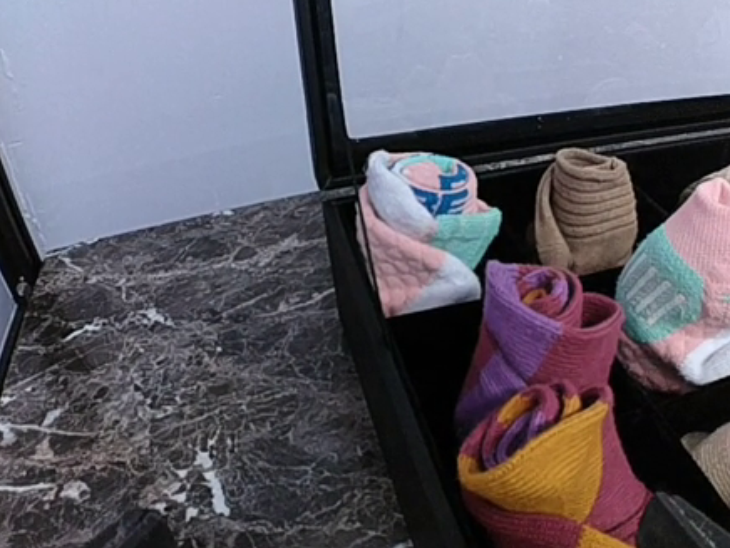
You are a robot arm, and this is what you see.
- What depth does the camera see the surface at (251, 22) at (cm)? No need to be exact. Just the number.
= 40
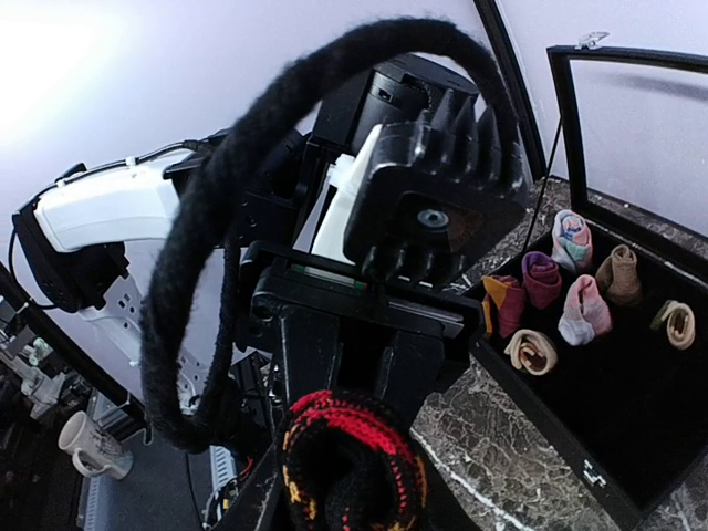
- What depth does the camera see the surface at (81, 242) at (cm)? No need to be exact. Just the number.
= 27
